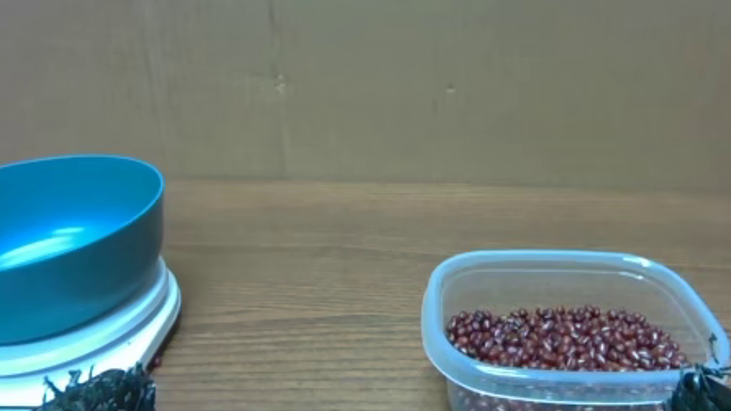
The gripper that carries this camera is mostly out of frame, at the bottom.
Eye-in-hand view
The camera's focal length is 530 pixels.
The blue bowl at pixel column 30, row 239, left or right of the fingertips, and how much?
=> 11.6 inches to the left
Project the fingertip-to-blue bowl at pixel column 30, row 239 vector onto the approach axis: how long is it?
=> 11.1 inches
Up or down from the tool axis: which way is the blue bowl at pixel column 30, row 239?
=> down
